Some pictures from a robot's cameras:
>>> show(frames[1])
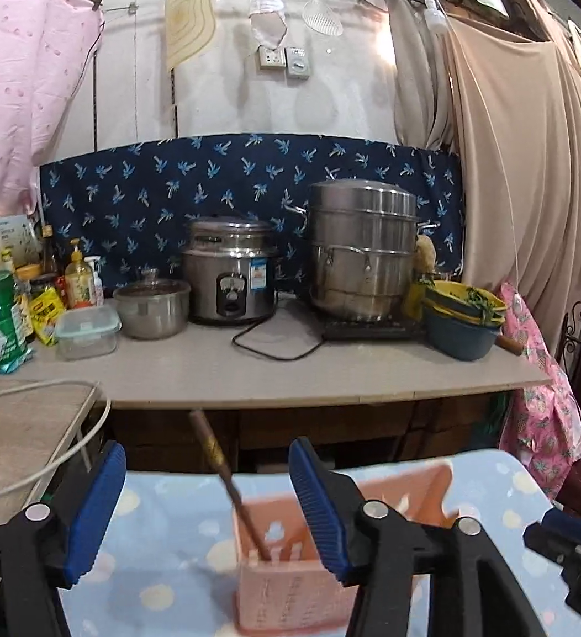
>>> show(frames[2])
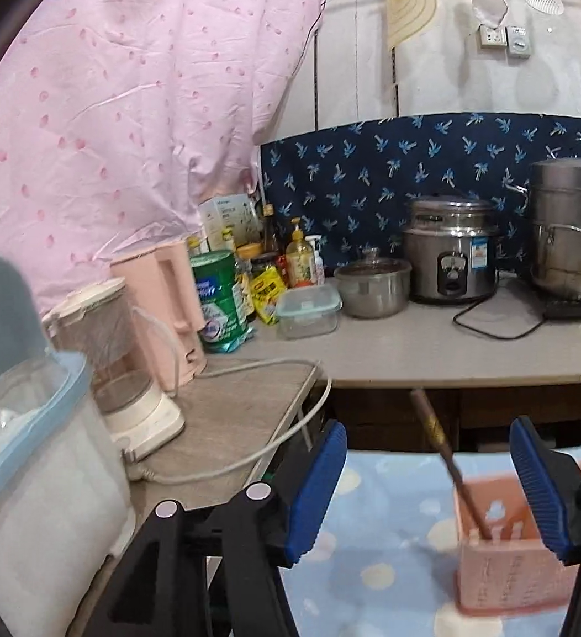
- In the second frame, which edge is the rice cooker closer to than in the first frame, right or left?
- right
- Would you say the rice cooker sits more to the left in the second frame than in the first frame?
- no
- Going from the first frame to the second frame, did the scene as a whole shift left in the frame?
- no
